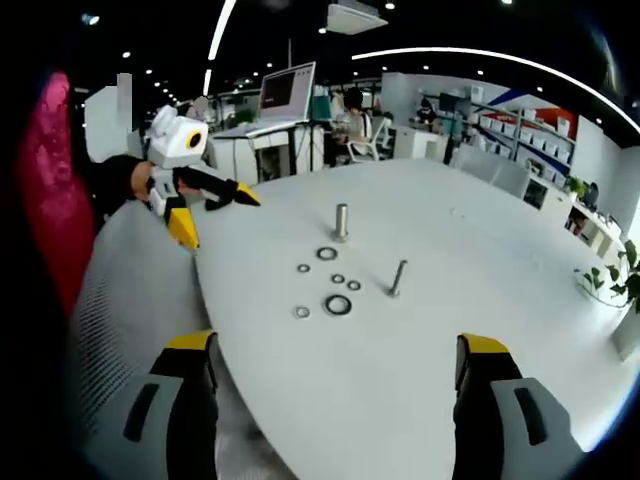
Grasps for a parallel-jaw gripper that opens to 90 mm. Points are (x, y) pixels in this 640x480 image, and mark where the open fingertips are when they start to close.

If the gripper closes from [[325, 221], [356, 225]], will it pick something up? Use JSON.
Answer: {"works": true}

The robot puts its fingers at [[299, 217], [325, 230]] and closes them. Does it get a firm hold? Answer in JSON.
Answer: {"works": false, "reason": "misses"}

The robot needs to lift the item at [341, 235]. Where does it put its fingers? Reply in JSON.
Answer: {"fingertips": [[325, 217], [357, 227]]}

